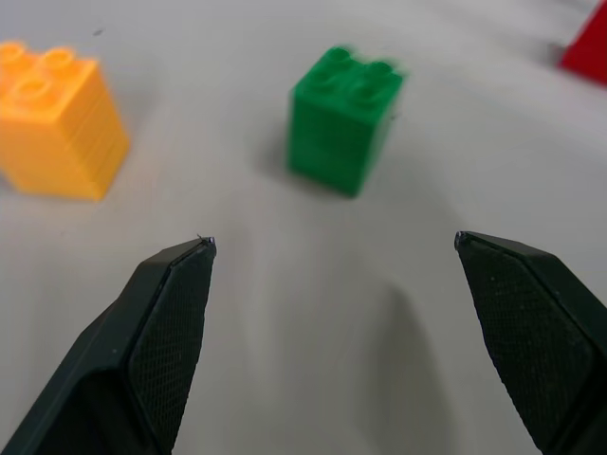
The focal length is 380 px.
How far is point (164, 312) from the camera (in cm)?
6.7
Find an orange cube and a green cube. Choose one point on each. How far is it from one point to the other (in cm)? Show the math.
Orange cube: pixel (59, 121), depth ≈ 11.5 cm
Green cube: pixel (344, 119), depth ≈ 12.4 cm
Gap across the image ≈ 9.0 cm
Depth gap = 12.4 - 11.5 = 0.9 cm
Straight-line distance = √(gap across the image² + depth gap²) = √(9.0² + 0.9²) = 9.0 cm
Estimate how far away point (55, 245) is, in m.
0.133
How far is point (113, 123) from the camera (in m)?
0.144
